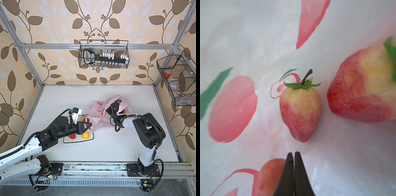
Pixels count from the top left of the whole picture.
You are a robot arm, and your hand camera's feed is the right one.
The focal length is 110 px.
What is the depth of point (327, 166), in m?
0.129
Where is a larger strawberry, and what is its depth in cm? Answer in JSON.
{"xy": [371, 85], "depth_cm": 7.3}
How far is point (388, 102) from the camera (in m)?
0.069
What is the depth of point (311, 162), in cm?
14.4
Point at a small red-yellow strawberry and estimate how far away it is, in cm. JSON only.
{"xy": [300, 108], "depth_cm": 11.6}
